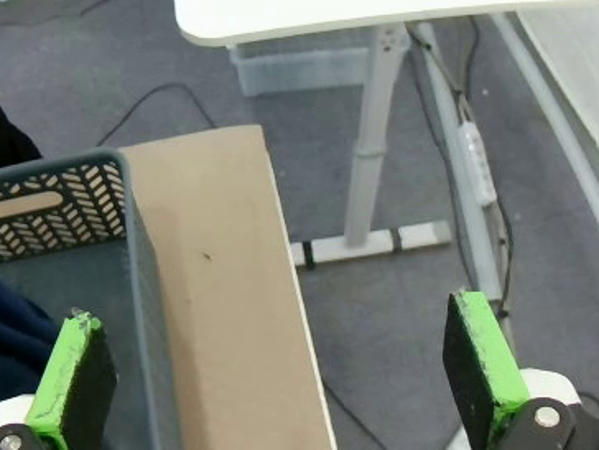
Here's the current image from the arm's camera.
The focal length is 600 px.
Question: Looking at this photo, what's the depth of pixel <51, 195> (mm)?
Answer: 470

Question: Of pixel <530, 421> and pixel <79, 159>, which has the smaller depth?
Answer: pixel <530, 421>

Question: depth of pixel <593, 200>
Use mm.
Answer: 1560

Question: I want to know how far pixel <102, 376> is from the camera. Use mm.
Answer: 132

